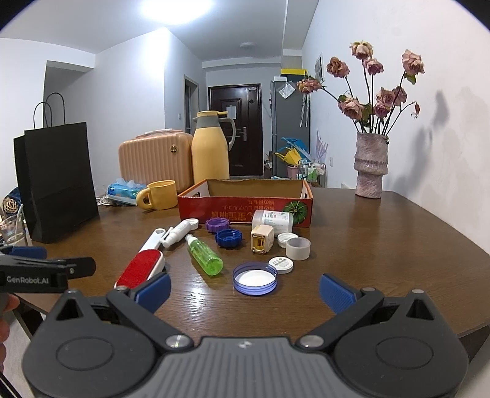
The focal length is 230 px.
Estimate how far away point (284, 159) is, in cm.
300.0
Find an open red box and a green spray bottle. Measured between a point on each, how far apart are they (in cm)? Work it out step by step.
Open red box: pixel (245, 204), depth ≈ 52.7 cm
Green spray bottle: pixel (204, 256), depth ≈ 36.4 cm
Difference in the image plane ≈ 11.6 cm
Depth difference = 52.7 − 36.4 = 16.3 cm
Distance = √(difference in the image plane² + depth difference²) = √(11.6² + 16.3²) = 20.0 cm
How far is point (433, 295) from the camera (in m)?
0.26
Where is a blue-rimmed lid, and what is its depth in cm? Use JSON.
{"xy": [255, 279], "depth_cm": 34.1}
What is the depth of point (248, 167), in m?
5.03
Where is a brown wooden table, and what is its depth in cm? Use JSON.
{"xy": [383, 239], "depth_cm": 45.1}
